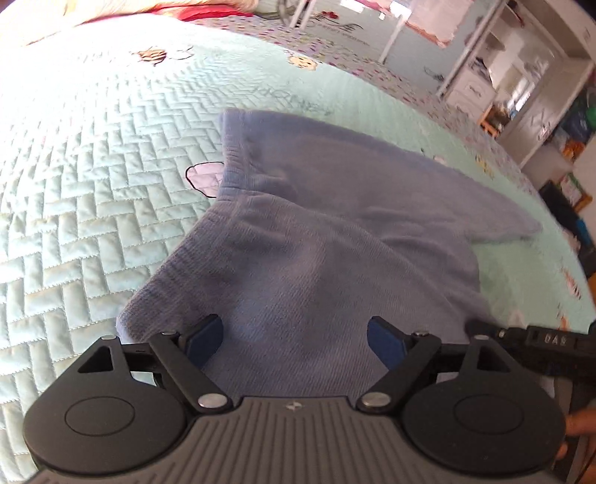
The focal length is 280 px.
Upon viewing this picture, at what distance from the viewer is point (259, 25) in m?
0.858

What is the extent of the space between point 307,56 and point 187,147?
587 millimetres

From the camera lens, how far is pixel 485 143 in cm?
91.5

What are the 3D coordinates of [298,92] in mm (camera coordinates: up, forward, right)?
(266, 406, 8)

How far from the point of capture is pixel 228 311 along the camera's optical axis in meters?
0.154

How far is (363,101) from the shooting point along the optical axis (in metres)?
0.505

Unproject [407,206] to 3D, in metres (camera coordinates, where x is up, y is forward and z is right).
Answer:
(0.053, 0.298, 0.130)

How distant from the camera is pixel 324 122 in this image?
12.90 inches

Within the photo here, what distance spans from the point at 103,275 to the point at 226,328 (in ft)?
0.269

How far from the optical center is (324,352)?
0.521 ft

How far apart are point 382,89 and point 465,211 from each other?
53.0cm

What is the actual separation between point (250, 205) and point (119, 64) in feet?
1.209

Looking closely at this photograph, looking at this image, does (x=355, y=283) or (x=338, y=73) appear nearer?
(x=355, y=283)

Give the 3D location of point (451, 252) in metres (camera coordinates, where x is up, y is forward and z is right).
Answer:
(0.001, 0.258, 0.164)

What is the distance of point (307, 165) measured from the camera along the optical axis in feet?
0.898

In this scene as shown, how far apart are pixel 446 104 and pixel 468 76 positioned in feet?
3.498

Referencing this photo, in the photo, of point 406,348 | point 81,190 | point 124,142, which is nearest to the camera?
point 406,348

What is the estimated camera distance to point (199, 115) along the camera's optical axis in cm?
26.8

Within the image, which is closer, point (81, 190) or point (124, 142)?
point (81, 190)

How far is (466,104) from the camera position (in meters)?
1.776

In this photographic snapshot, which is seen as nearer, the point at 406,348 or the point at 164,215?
the point at 406,348

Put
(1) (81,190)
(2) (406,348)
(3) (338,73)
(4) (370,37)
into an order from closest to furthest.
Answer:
(2) (406,348) → (1) (81,190) → (3) (338,73) → (4) (370,37)

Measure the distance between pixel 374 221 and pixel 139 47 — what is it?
0.521 meters
